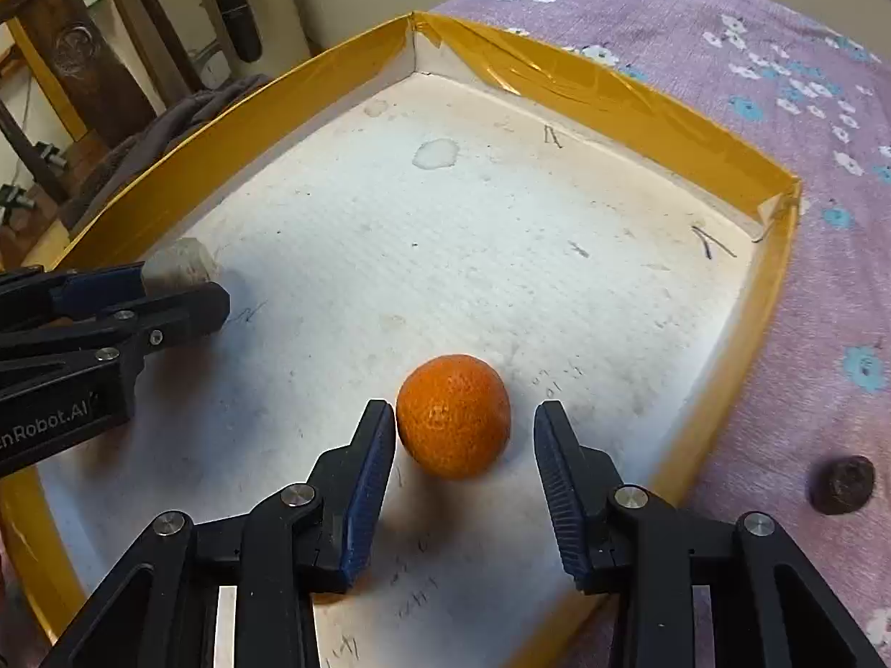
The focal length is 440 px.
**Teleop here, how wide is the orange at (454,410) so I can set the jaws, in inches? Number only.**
1.1

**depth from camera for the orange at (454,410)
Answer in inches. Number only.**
4.0

